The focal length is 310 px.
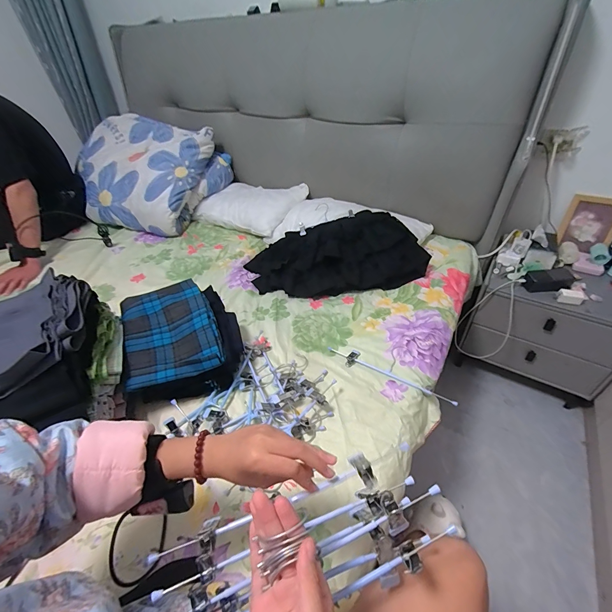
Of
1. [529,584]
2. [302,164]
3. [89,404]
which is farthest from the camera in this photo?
[302,164]

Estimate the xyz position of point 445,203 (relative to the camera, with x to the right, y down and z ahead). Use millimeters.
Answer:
(474, -348, 1063)

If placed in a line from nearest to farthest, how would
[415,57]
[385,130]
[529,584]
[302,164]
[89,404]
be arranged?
[89,404] < [529,584] < [415,57] < [385,130] < [302,164]

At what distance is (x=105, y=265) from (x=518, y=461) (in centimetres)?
151.2

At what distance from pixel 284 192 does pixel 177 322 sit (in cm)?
78.1

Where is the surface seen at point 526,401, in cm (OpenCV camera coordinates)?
(78.3, 33.8, 111.3)

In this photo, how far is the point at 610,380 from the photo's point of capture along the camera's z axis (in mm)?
934

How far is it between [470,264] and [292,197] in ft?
2.295

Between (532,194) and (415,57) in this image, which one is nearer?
(415,57)

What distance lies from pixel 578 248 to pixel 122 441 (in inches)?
54.11

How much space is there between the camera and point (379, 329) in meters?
0.820

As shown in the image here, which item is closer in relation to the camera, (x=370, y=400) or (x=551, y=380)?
(x=370, y=400)

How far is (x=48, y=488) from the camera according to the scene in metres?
0.306

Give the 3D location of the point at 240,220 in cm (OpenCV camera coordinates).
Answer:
(-25.6, -33.4, 123.2)

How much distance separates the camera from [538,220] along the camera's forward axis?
1106 mm

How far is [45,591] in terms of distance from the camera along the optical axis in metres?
0.232

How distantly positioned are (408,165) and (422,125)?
0.121m

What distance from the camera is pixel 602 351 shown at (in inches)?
36.11

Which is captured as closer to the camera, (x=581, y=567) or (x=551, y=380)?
(x=581, y=567)

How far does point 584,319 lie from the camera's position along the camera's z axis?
0.890m

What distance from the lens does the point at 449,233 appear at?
3.627 feet

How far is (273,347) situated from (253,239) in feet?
1.850

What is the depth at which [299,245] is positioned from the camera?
1.050m
